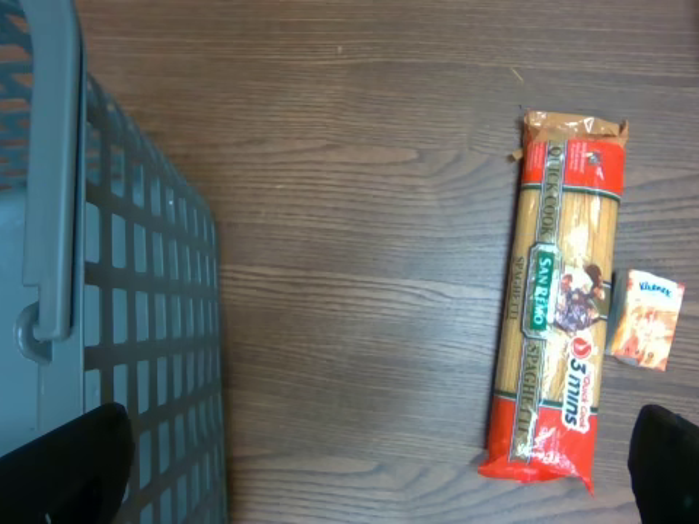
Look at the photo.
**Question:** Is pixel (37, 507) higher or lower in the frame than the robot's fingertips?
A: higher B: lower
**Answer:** B

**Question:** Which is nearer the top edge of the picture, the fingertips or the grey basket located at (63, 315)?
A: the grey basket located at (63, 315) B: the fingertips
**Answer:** A

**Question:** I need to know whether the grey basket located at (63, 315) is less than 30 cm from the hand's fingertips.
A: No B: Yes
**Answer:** B

